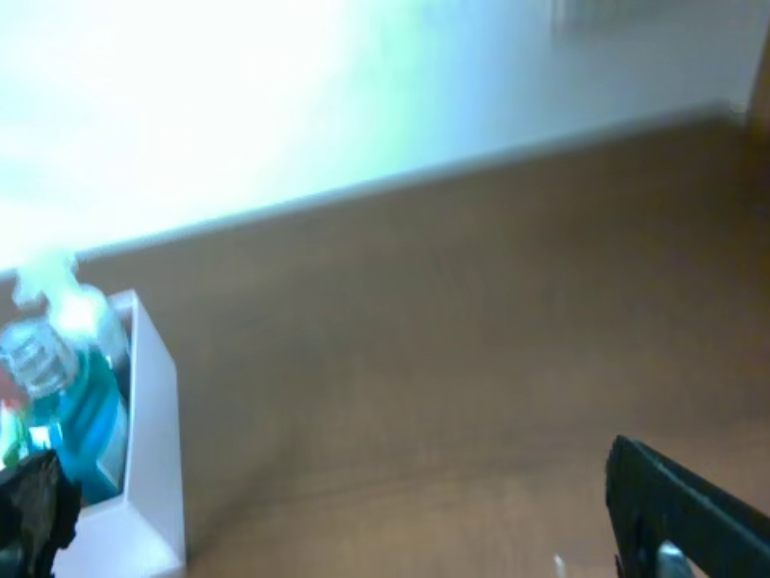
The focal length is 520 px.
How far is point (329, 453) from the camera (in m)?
0.379
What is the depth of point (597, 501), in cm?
31.7
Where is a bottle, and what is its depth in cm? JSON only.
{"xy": [74, 416], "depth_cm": 28.5}
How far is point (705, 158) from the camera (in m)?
0.574
